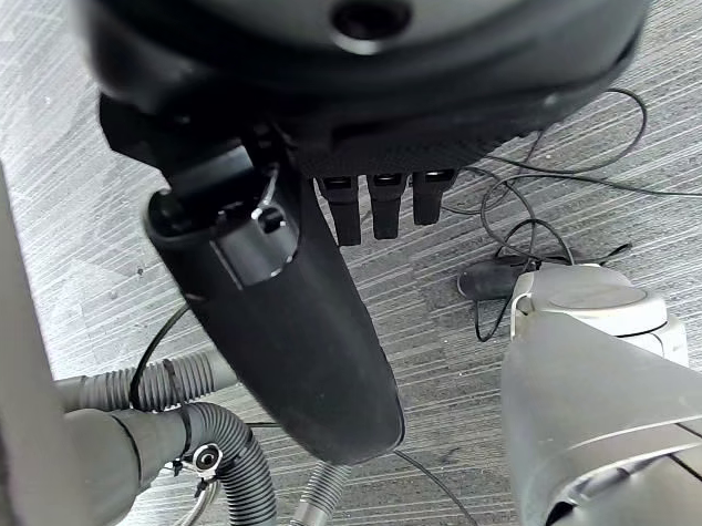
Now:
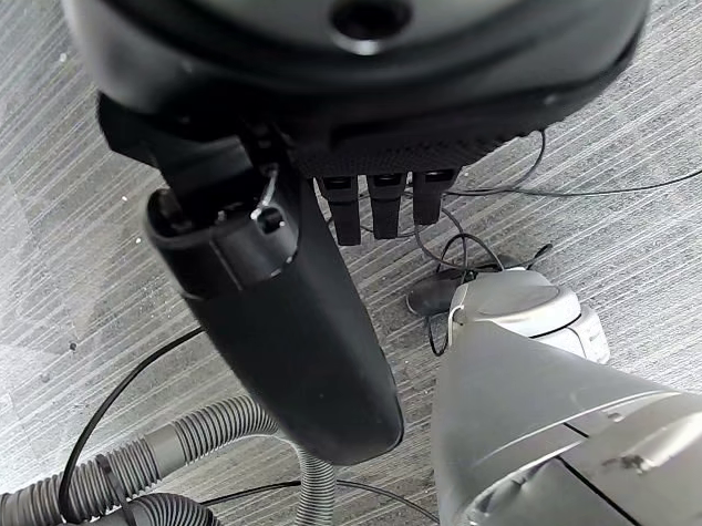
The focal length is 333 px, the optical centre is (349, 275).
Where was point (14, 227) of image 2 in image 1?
[101, 154]
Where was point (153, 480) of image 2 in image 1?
[208, 391]
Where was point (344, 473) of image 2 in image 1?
hidden
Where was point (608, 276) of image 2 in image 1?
[687, 289]
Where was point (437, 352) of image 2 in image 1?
[481, 337]
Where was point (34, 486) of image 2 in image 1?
[109, 374]
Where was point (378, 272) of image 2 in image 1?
[431, 248]
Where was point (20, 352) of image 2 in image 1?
[94, 269]
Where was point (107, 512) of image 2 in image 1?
[166, 409]
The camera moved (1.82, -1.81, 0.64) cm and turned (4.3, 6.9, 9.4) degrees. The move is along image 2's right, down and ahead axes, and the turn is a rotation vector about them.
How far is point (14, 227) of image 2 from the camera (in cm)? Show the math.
In image 1: (101, 154)
Lens distortion: small
With the camera's turn undone = (101, 154) rotated by (-4.3, -6.9, -9.4) degrees = (22, 219)
Parallax in x = 22 - 14 = 8 px, too small to triangulate
Depth by eye: about 83.2 cm
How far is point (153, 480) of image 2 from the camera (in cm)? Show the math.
In image 1: (208, 391)
Lens distortion: small
With the camera's turn undone = (208, 391) rotated by (-4.3, -6.9, -9.4) degrees = (178, 455)
Parallax in x = 178 - 153 = 25 px
Pixels from centre = 178 - 349 = -171 px
Depth = (focal length * move right - pixels from centre * move ahead) / parallax = (333 * 1.82 - (-171) * 0.64) / 25 = (606.06 - (-109.44)) / 25 = 715.5 / 25 = 28.6 cm
